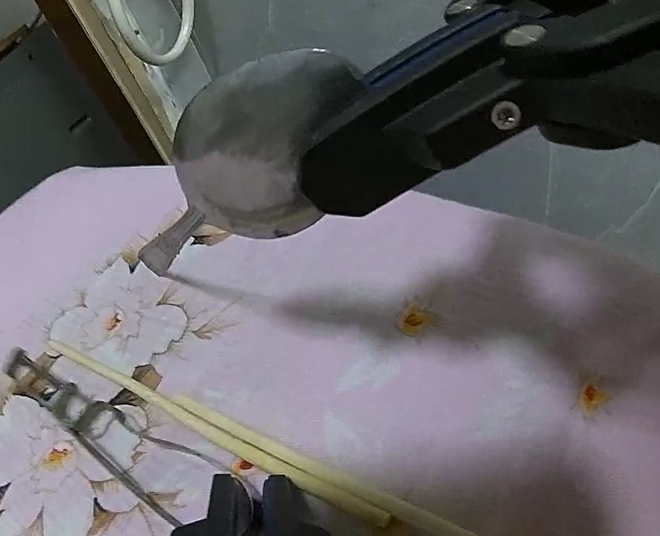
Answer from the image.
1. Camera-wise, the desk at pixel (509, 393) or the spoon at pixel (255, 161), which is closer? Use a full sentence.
Of the desk at pixel (509, 393) and the spoon at pixel (255, 161), the one in front from the camera's view is the spoon.
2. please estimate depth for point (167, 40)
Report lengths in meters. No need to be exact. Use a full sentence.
Point (167, 40) is at a depth of 0.69m.
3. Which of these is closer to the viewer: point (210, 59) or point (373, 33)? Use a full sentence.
Out of point (210, 59) and point (373, 33), closest to the camera is point (373, 33).
